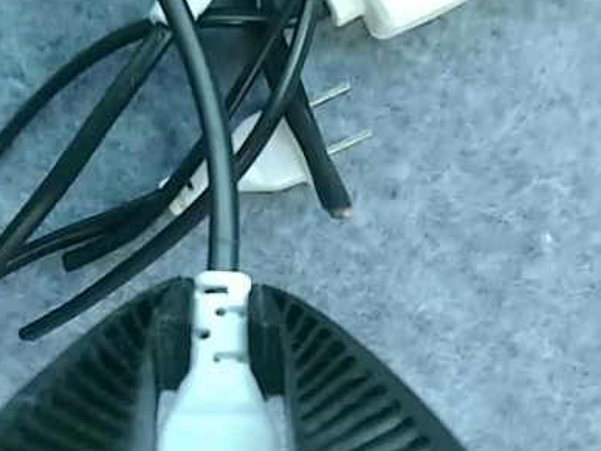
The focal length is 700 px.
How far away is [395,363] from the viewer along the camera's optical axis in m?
0.186

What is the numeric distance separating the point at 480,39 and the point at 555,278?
6.5 cm

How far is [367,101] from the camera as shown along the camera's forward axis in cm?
17.7

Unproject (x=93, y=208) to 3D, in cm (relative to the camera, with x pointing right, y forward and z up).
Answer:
(-5.2, 17.3, 0.4)

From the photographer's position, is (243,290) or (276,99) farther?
(276,99)

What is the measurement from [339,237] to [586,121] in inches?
2.80

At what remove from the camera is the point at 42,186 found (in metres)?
0.159

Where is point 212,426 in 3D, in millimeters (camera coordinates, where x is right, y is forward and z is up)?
(-13, 105, -30)

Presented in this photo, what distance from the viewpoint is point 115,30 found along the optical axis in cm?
16.9

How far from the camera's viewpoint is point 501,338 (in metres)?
0.188

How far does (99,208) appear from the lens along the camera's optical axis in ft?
0.569

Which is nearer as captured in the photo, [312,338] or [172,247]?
[312,338]

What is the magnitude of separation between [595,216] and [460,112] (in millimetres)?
45

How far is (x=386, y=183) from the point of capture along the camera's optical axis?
180 millimetres

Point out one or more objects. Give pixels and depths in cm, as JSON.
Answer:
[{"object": "white plug", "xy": [211, 425], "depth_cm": 10.5}]

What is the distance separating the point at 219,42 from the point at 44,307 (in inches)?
3.13

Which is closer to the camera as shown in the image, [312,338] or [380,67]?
[312,338]

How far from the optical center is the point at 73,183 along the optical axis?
0.172 metres
